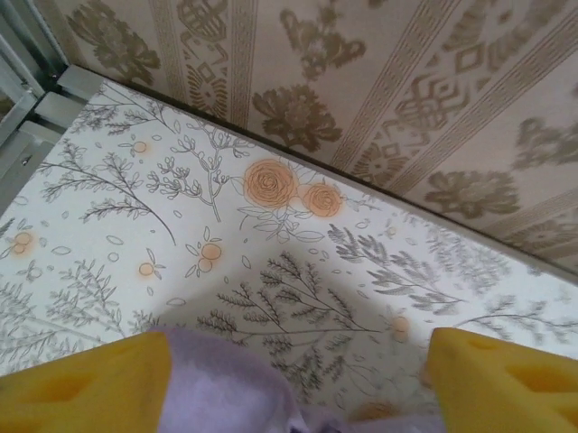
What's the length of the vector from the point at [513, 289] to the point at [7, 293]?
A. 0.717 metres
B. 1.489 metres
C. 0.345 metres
C.
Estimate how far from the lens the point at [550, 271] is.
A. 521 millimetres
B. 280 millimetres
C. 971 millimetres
B.
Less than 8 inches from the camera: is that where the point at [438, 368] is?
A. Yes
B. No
A.
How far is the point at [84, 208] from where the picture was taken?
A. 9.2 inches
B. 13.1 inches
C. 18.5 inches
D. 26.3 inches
A.
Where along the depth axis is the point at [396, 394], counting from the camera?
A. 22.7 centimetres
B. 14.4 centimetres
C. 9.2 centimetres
A.
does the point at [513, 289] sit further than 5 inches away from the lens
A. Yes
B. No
A.
